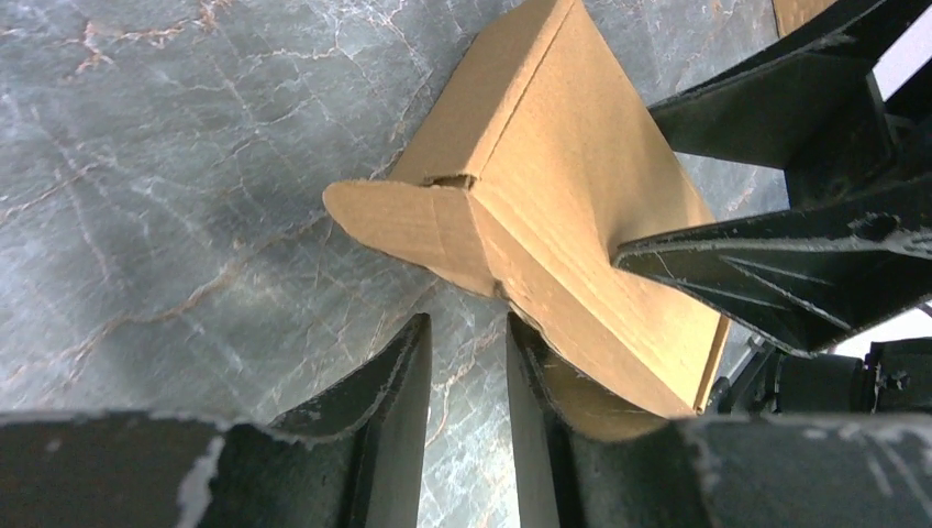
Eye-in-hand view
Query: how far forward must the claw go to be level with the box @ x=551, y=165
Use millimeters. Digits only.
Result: 44
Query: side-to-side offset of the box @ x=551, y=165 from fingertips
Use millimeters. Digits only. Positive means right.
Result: 28
